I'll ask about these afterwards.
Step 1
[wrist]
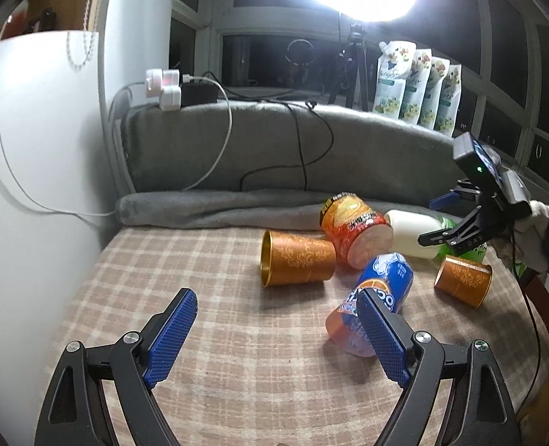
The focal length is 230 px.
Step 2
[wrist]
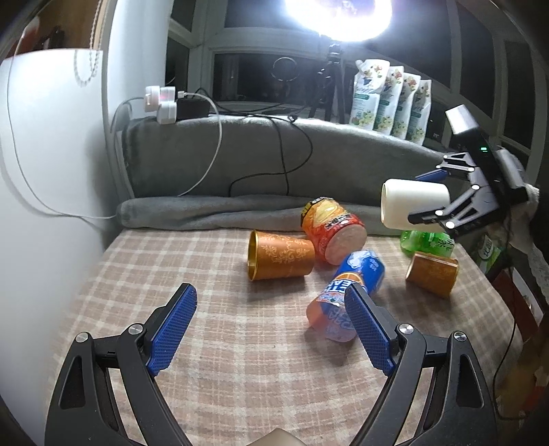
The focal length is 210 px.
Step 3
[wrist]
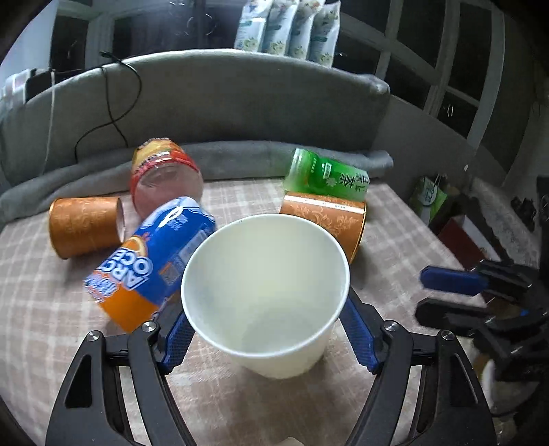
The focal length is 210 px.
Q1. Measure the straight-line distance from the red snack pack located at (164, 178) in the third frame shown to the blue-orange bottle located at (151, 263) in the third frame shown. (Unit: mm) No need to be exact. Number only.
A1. 95

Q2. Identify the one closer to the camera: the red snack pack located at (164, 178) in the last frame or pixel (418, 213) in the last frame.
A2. red snack pack located at (164, 178) in the last frame

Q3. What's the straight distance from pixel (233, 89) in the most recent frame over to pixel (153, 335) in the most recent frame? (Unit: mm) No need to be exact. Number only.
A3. 317

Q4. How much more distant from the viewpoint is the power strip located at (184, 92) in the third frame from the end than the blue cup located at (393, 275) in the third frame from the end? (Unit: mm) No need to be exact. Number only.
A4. 86

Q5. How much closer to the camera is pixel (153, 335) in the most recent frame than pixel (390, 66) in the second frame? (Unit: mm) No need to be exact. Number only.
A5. 326

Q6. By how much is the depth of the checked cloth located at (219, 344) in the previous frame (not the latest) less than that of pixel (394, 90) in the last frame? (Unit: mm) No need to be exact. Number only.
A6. 837

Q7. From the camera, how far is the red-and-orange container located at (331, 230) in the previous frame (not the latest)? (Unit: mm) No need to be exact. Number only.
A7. 294

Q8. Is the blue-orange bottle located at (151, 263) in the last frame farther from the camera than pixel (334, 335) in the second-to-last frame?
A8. No.

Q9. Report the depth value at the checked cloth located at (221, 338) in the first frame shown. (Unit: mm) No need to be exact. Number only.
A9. 218

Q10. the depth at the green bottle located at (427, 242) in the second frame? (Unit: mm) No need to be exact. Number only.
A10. 330

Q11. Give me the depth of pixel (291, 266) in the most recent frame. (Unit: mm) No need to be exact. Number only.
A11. 131

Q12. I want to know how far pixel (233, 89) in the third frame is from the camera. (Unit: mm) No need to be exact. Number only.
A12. 261

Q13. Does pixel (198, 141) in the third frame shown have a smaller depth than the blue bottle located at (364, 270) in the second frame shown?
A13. No.

